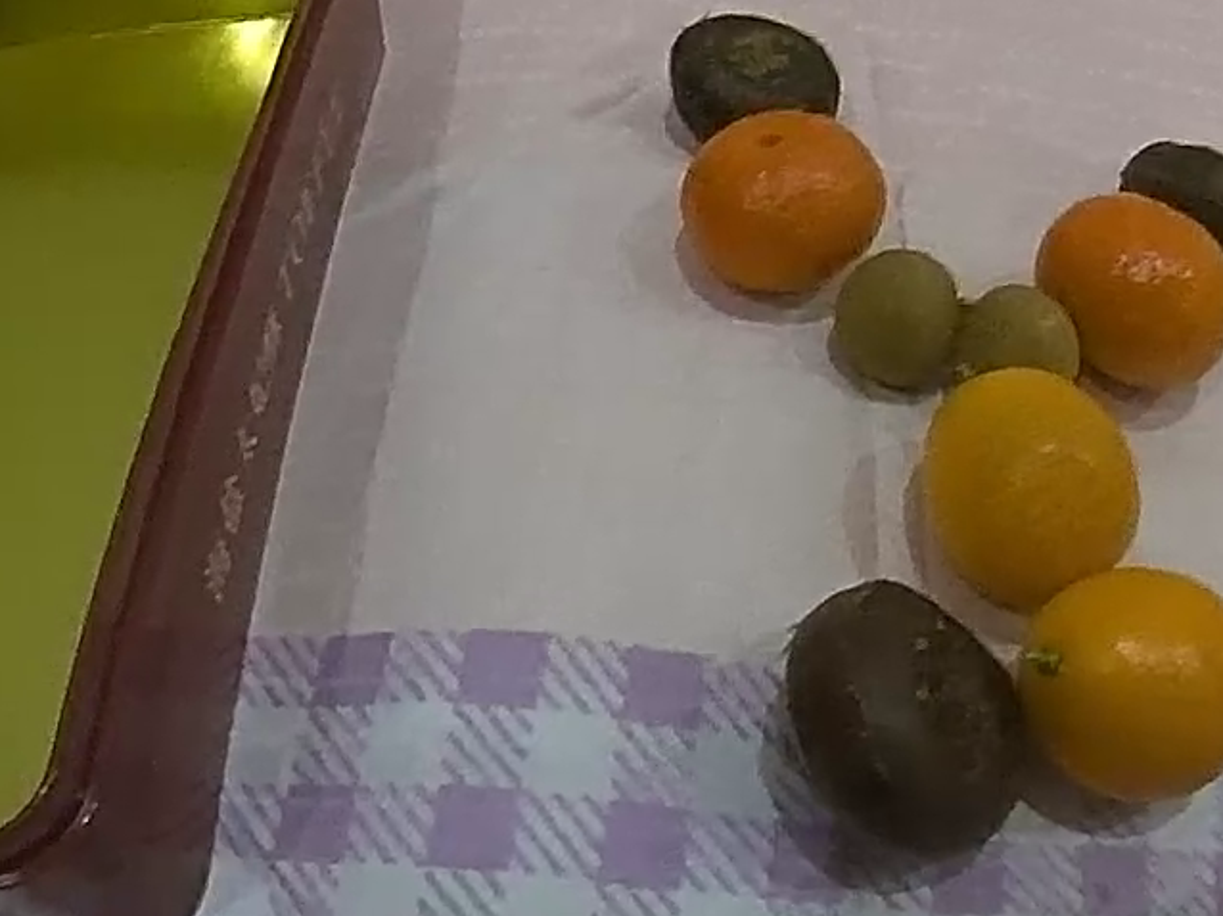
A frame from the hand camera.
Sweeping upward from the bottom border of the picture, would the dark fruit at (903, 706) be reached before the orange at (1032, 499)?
yes
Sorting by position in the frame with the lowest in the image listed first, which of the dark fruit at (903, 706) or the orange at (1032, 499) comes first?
the dark fruit
